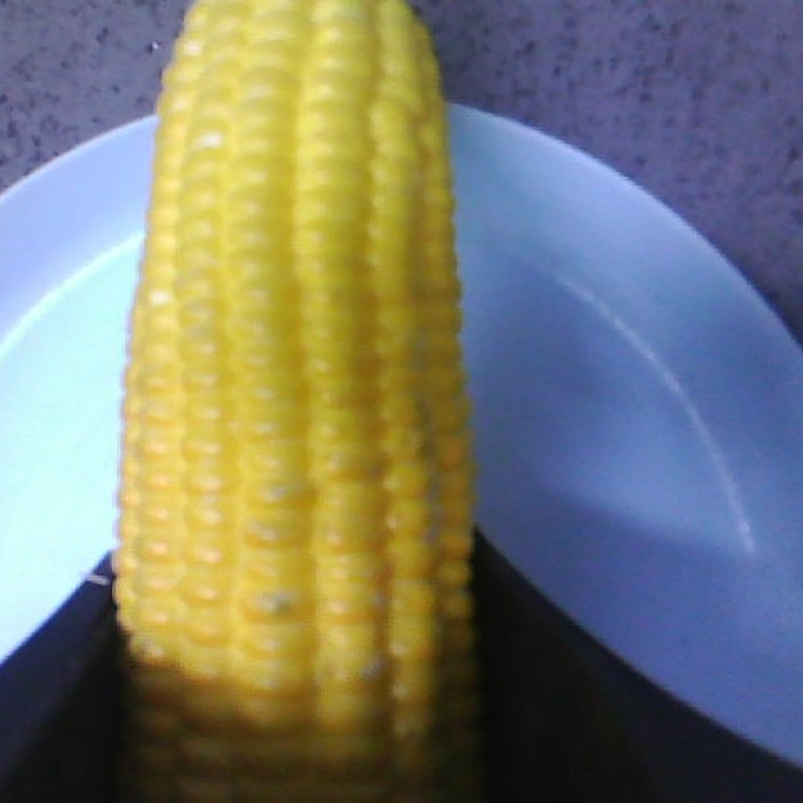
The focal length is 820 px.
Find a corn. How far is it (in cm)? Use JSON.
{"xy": [295, 494], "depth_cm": 8.9}
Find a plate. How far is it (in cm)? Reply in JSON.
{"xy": [651, 405], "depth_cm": 14.1}
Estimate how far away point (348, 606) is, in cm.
8.7
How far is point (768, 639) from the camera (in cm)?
12.9
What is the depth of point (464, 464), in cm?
10.3
